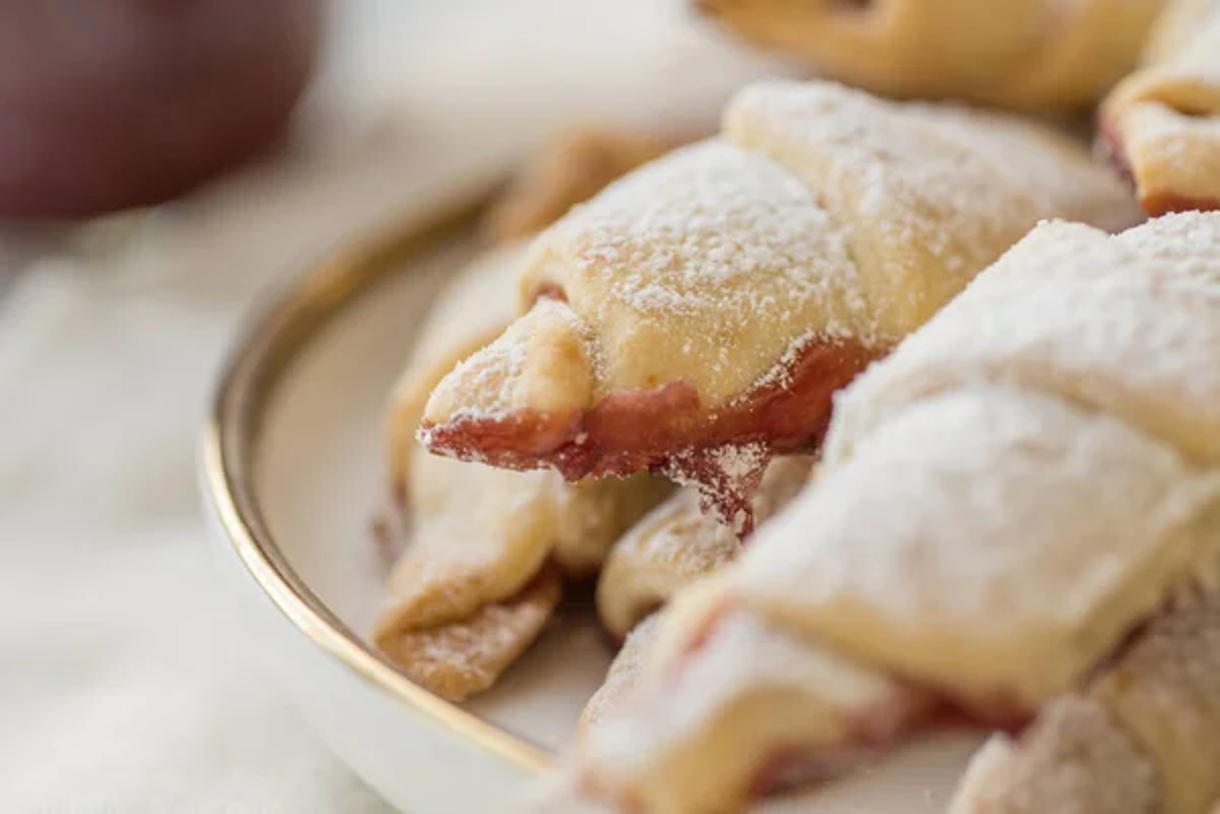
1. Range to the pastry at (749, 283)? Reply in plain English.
From the lens, the pastry at (749, 283) is about 23.1 cm away.
